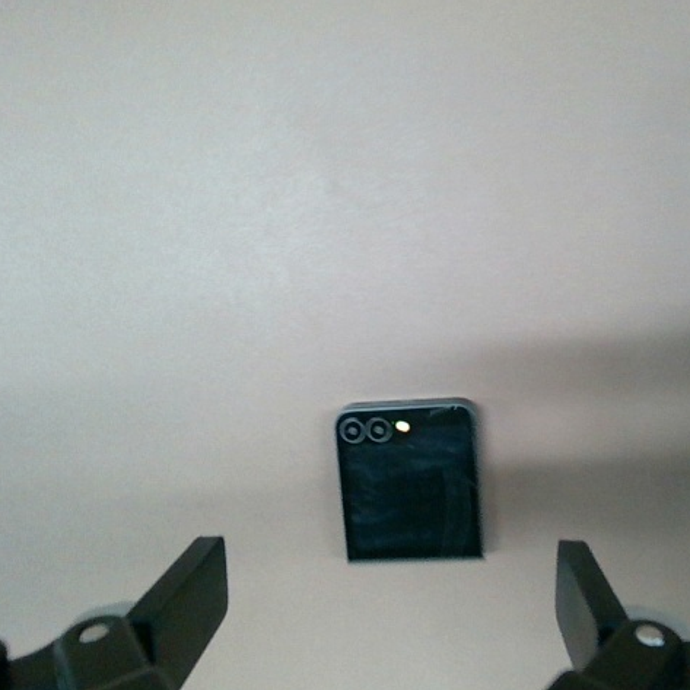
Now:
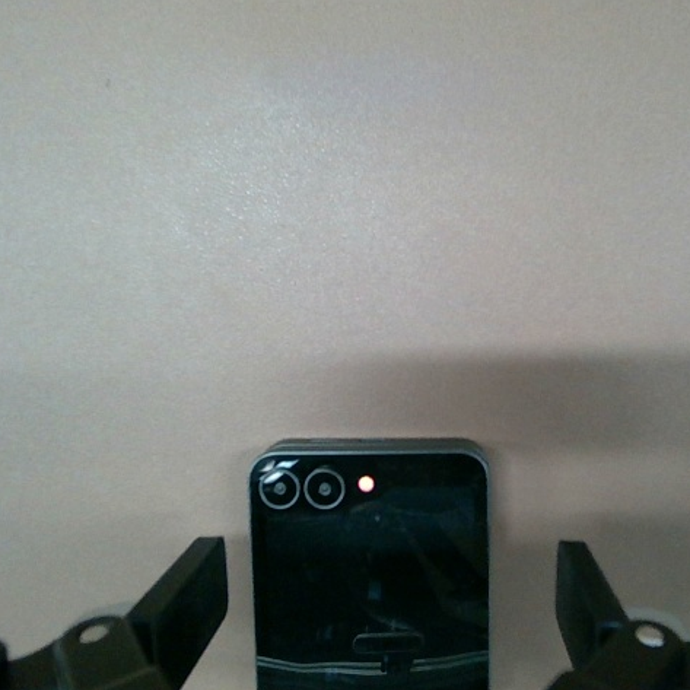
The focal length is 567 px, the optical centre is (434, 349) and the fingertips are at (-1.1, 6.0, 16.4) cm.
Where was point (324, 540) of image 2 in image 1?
[380, 461]
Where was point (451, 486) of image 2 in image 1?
[455, 426]
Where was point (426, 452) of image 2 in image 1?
[436, 406]
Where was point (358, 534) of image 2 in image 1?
[400, 457]
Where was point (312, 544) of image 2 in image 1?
[373, 464]
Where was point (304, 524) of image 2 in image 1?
[368, 451]
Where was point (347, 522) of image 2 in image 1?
[394, 449]
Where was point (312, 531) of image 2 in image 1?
[373, 455]
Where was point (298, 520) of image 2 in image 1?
[364, 449]
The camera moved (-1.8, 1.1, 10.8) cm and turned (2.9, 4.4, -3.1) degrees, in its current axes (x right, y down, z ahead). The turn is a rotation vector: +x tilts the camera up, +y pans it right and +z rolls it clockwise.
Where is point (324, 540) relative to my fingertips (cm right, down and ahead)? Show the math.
In image 1: (380, 461)
Lens distortion: small
With the camera's turn undone = (380, 461) rotated by (-2.9, -4.4, 3.1) degrees = (328, 488)
Shift in y = 488 - 540 = -52 px
Pixels from centre = 488 - 349 = 139 px
Depth = (focal length × move down - pixels from centre × move ahead) / shift = (567 × 1.1 - 139 × 10.8) / (-52) = (623.7 - 1501.2) / (-52) = -877.5 / (-52) = 16.9 cm
Right of the camera = (x - centre x) × depth / focal length = (324 - 434) × 16.9 / 567 = -3.3 cm
Down from the camera = (y - centre y) × depth / focal length = (540 - 349) × 16.9 / 567 = 5.7 cm
Offset = (right, down, depth) - fingertips = (-3.3, 5.7, 16.9) - (-1.1, 6.0, 16.4) = (-2.2, -0.3, 0.5) cm
Between the fingers? maybe
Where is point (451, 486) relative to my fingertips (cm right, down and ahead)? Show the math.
In image 1: (455, 426)
Lens distortion: small
With the camera's turn undone = (455, 426) rotated by (-2.9, -4.4, 3.1) degrees = (406, 455)
Shift in x = 406 - 451 = -45 px
Pixels from centre = 406 - 434 = -28 px
Depth = (focal length × move right - pixels from centre × move ahead) / shift = (567 × (-1.8) - (-28) × 10.8) / (-45) = (-1020.6 - (-302.4)) / (-45) = -718.2 / (-45) = 16.0 cm
Right of the camera = (x - centre x) × depth / focal length = (451 - 434) × 16.0 / 567 = 0.5 cm
Down from the camera = (y - centre y) × depth / focal length = (486 - 349) × 16.0 / 567 = 3.9 cm
Offset = (right, down, depth) - fingertips = (0.5, 3.9, 16.0) - (-1.1, 6.0, 16.4) = (1.6, -2.1, -0.4) cm
Between the fingers? no
